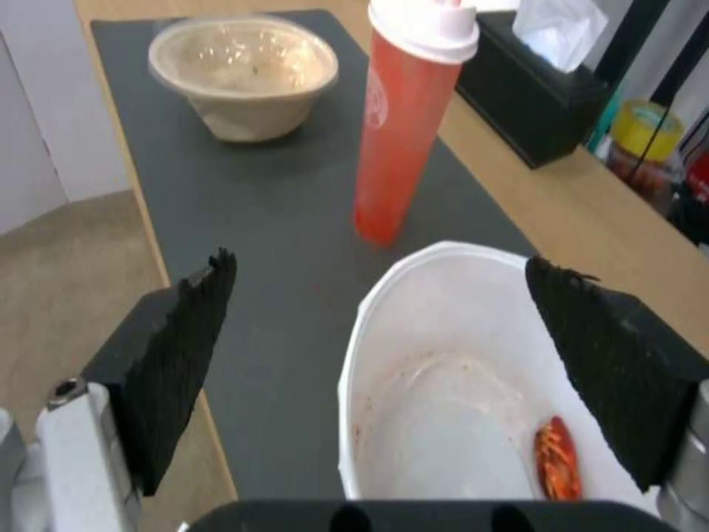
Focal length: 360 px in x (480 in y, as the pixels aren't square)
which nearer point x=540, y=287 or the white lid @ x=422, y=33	point x=540, y=287
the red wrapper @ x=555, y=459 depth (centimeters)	28
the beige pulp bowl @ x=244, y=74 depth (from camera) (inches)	18
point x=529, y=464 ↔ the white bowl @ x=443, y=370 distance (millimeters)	90
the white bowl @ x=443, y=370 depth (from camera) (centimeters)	33
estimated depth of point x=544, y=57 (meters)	0.54
